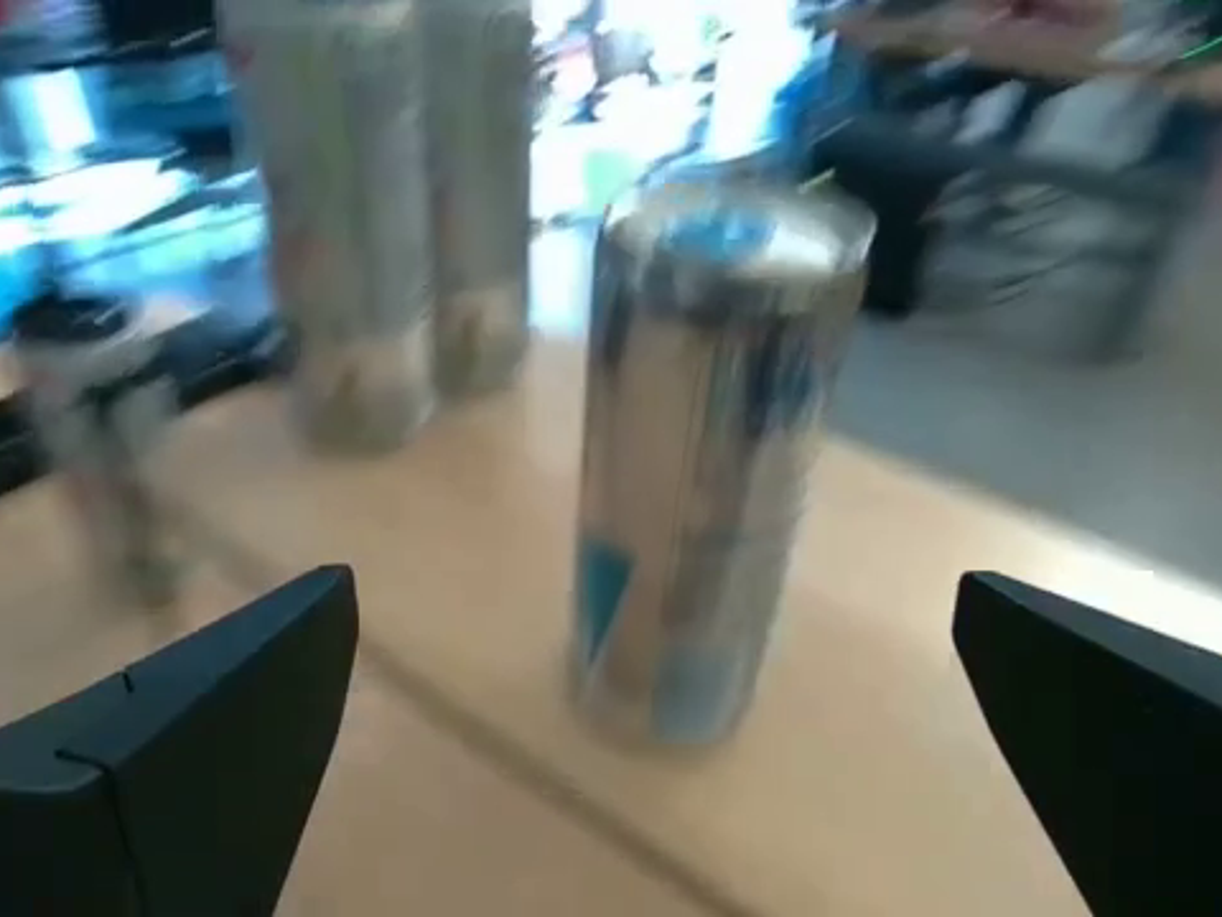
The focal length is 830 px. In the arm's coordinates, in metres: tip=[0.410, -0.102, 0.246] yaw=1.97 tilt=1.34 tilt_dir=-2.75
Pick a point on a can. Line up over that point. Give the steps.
Can: pixel (324, 62)
Where the gripper would land: below the image
Gap right in the image ≈ -0.090 m
Gap up in the image ≈ 0.175 m
Image right, in the arm's axes = (cos(yaw), sin(yaw)) = (cos(1.97), sin(1.97)) = (-0.389, 0.921)
Image up, in the arm's axes = (-sin(yaw), cos(yaw)) = (-0.921, -0.389)
Move = gap right * image right + gap up * image up = -0.090 * (-0.389, 0.921) + 0.175 * (-0.921, -0.389) = (-0.126, -0.151) m
Goal = tip + move = (0.410, -0.102) + (-0.126, -0.151) = (0.284, -0.253) m
Distance to move = sqrt((-0.126)^2 + (-0.151)^2) = 0.197 m
Lined up before moving (within 0.02 m)? 0.197 >= 0.02, so no
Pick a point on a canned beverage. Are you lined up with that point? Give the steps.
Canned beverage: pixel (726, 258)
Where the gripper would land: below the image
Gap right in the image ≈ 0.011 m
Gap up in the image ≈ 0.058 m
Image right, in the arm's axes = (cos(yaw), sin(yaw)) = (cos(1.97), sin(1.97)) = (-0.389, 0.921)
Image up, in the arm's axes = (-sin(yaw), cos(yaw)) = (-0.921, -0.389)
Move = gap right * image right + gap up * image up = 0.011 * (-0.389, 0.921) + 0.058 * (-0.921, -0.389) = (-0.058, -0.012) m
Goal = tip + move = (0.410, -0.102) + (-0.058, -0.012) = (0.352, -0.114) m
Distance to move = sqrt((-0.058)^2 + (-0.012)^2) = 0.059 m
Lined up (within 0.02 m)? 0.059 >= 0.02, so no
